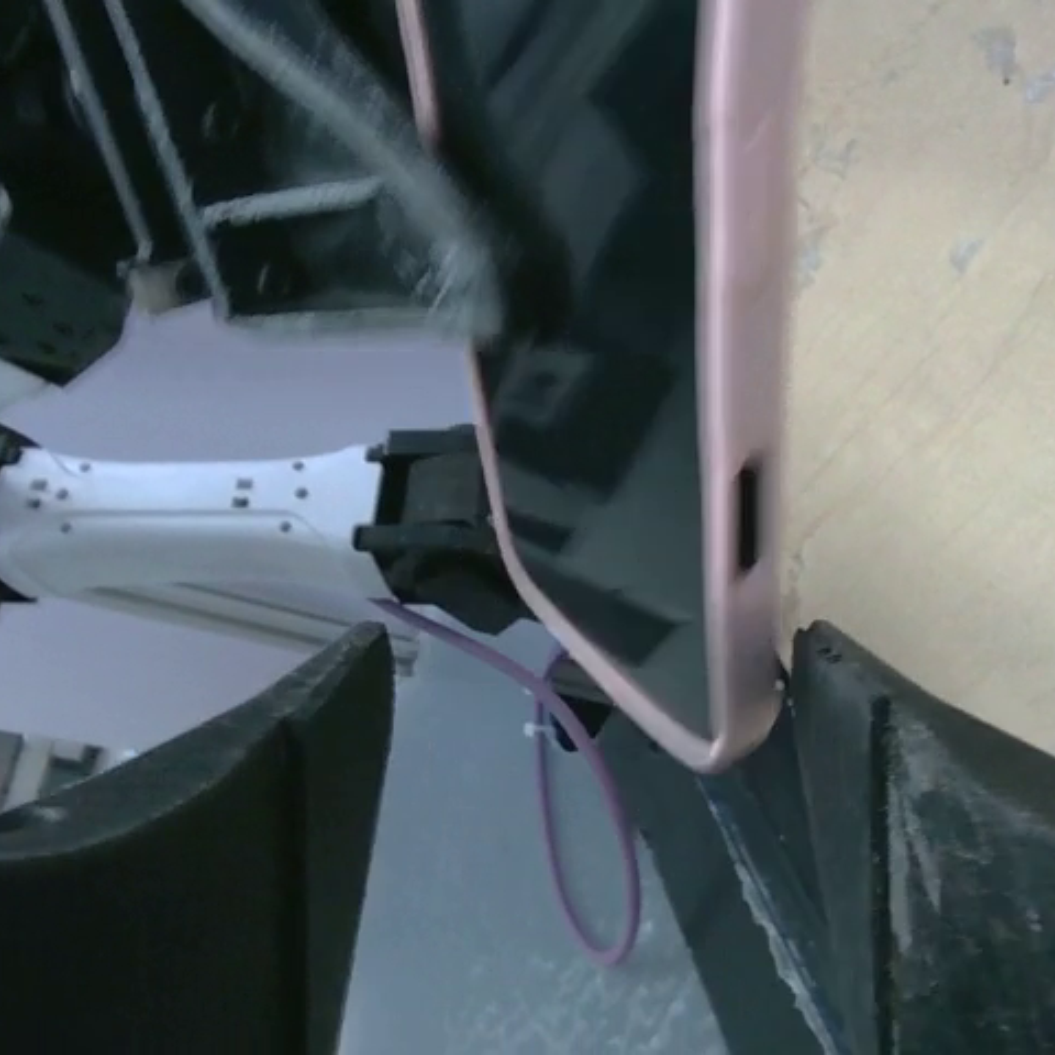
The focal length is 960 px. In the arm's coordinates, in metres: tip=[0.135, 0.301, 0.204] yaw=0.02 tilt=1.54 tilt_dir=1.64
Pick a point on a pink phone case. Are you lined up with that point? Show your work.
Pink phone case: pixel (733, 412)
Where the gripper would land if lowered straight down: (660, 658)
Gap right in the image: about 0.047 m
Gap up in the image: about 0.006 m
Image right, in the arm's axes = (cos(yaw), sin(yaw)) = (cos(0.02), sin(0.02)) = (1.000, 0.020)
Image up, in the arm's axes = (-sin(yaw), cos(yaw)) = (-0.020, 1.000)
Move = gap right * image right + gap up * image up = 0.047 * (1.000, 0.020) + 0.006 * (-0.020, 1.000) = (0.047, 0.007) m
Goal = tip + move = (0.135, 0.301) + (0.047, 0.007) = (0.182, 0.308) m
Length of the move = sqrt(0.047^2 + 0.007^2) = 0.048 m
Lined up (within 0.02 m)? 0.048 >= 0.02, so no
